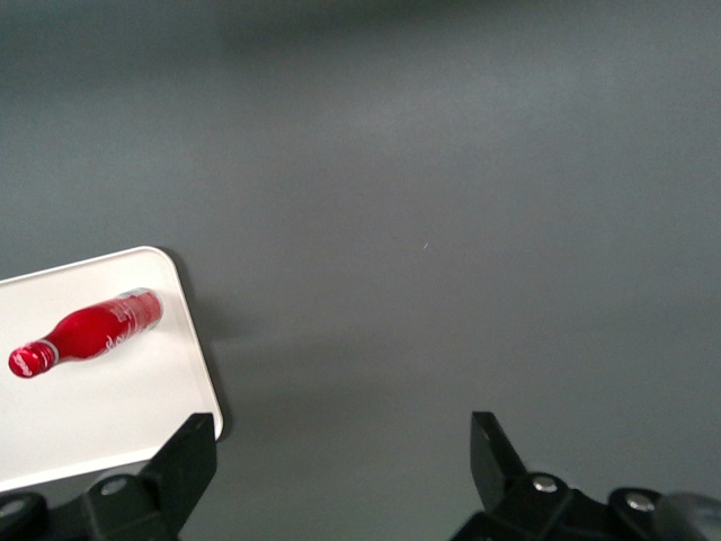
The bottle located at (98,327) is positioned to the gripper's left.
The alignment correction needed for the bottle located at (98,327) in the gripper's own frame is 0.257 metres to the left and 0.037 metres down.
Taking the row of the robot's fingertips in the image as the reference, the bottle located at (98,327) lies above it.
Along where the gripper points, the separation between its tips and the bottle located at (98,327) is 0.268 metres.
